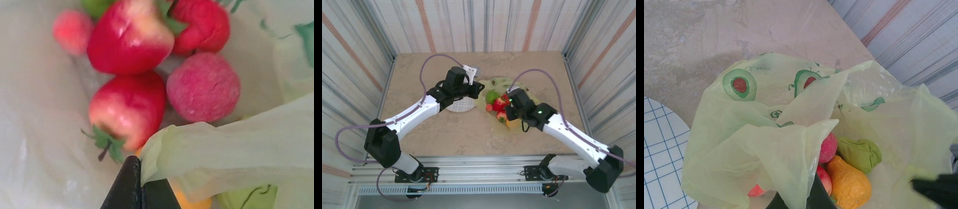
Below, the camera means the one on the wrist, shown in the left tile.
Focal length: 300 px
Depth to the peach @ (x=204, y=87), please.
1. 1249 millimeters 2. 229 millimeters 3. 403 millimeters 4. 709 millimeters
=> 2
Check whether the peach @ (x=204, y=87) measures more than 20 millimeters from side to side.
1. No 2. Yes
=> 2
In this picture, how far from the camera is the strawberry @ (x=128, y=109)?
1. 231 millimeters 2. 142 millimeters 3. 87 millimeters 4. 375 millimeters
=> 1
